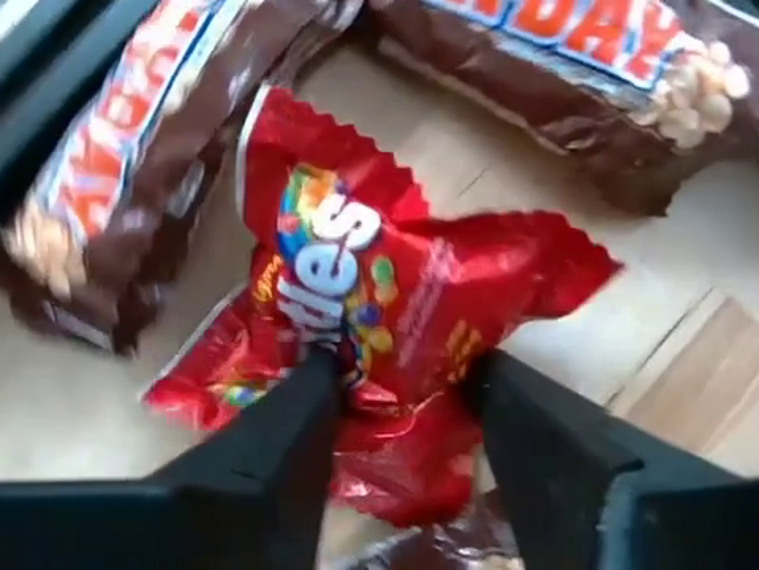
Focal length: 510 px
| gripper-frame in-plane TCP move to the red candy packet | 0.3 inches left, then 1.0 inches up |
